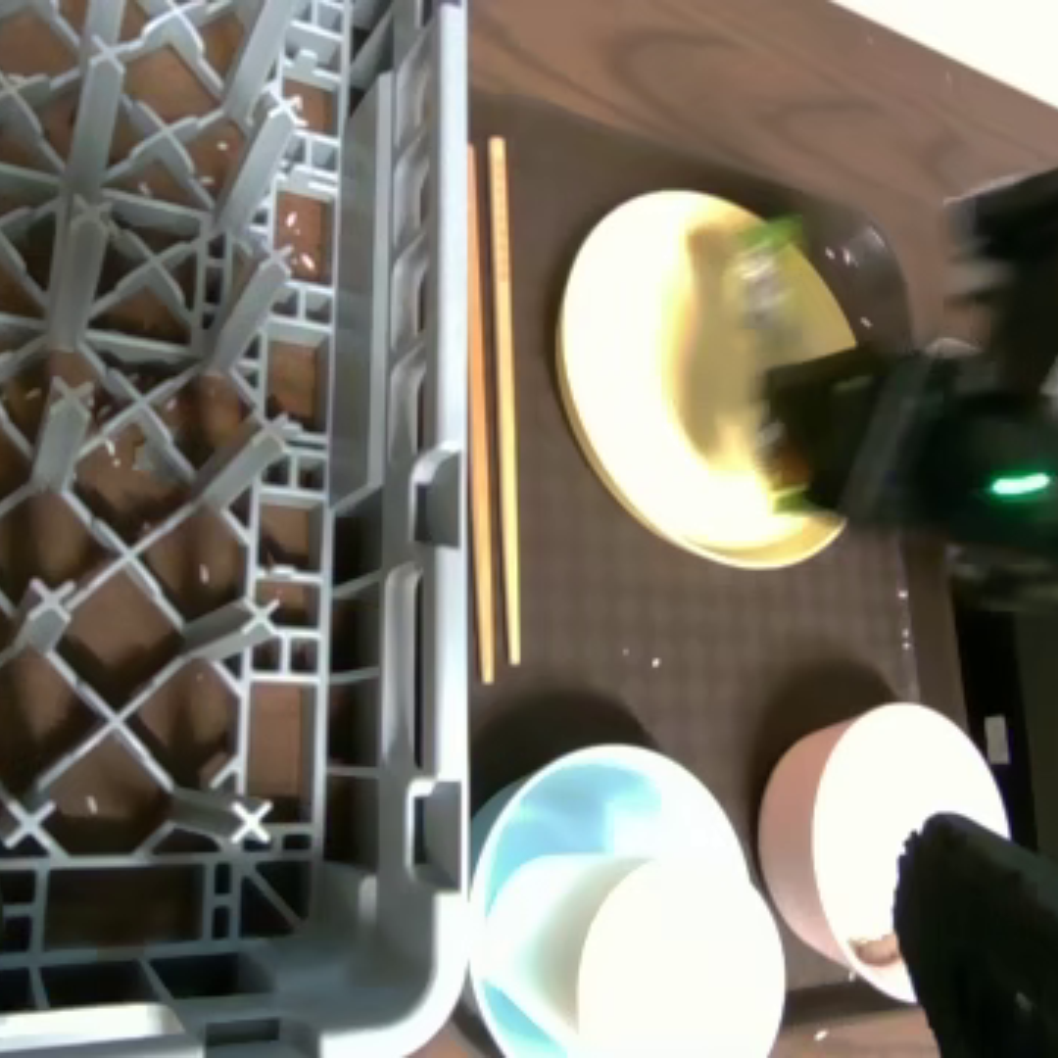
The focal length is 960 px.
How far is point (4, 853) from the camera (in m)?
0.29
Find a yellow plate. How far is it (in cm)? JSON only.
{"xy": [656, 351], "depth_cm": 45.2}
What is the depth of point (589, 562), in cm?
41.2
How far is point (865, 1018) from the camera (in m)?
0.43
